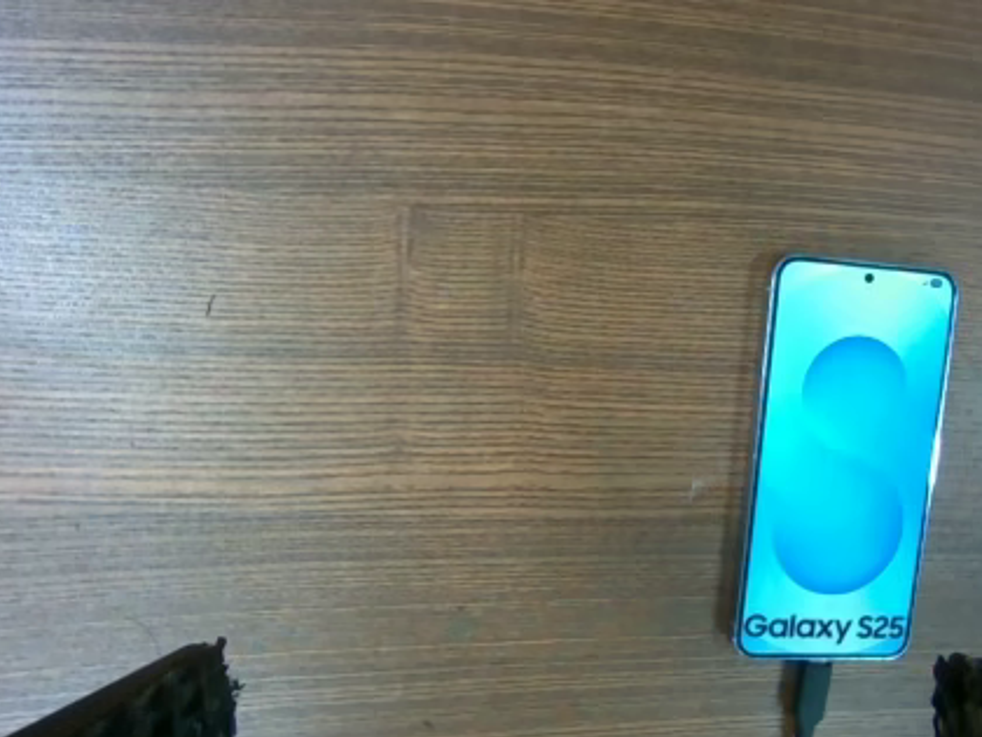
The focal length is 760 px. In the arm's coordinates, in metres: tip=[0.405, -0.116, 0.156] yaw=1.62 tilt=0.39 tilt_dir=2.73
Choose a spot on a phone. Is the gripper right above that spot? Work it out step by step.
Phone: pixel (861, 317)
Where the gripper would land: (510, 468)
Error right in the picture ≈ 0.123 m
Error up in the picture ≈ 0.053 m
Picture right, in the arm's axes = (cos(yaw), sin(yaw)) = (cos(1.62), sin(1.62)) = (-0.049, 0.999)
Picture up, in the arm's axes = (-sin(yaw), cos(yaw)) = (-0.999, -0.049)
Move = error right · picture right + error up · picture up = 0.123 · (-0.049, 0.999) + 0.053 · (-0.999, -0.049) = (-0.059, 0.120) m
New position = tip + move = (0.405, -0.116) + (-0.059, 0.120) = (0.346, 0.004) m
Distance to move = √((-0.059)² + 0.120²) = 0.134 m
Lined up (within 0.02 m)? 0.134 ≥ 0.02, so no
